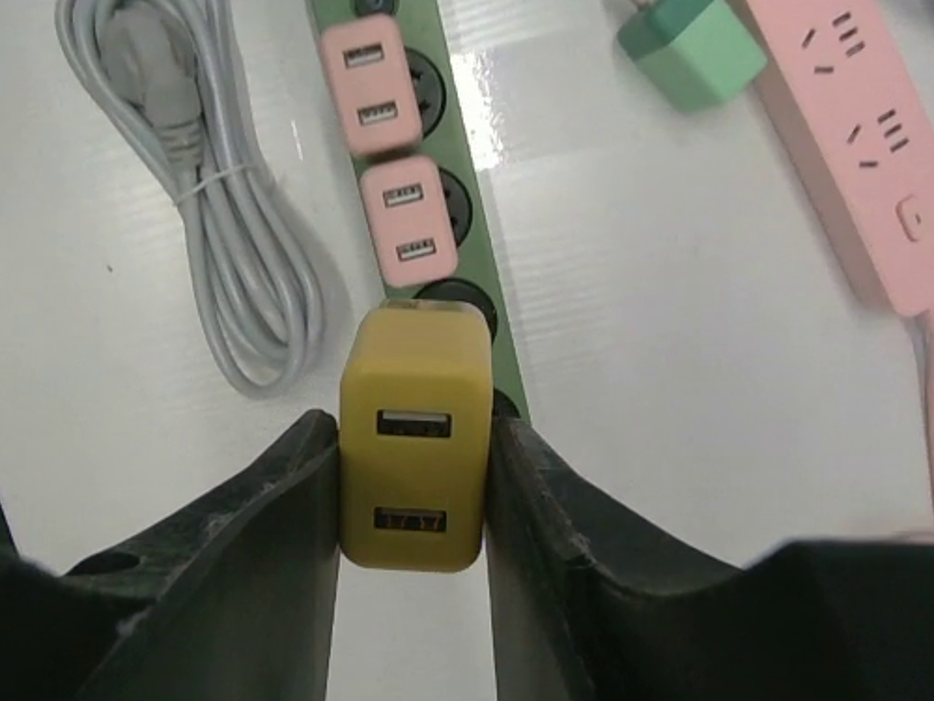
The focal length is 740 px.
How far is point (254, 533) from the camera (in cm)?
8.1
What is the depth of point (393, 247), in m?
0.238
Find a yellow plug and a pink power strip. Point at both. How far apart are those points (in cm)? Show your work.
Yellow plug: pixel (417, 387), depth ≈ 12.1 cm
Pink power strip: pixel (835, 85), depth ≈ 28.3 cm
Gap across the image ≈ 19.2 cm
Depth gap = 28.3 - 12.1 = 16.2 cm
Straight-line distance = sqrt(gap across the image^2 + depth gap^2) = sqrt(19.2^2 + 16.2^2) = 25.1 cm
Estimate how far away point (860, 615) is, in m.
0.032
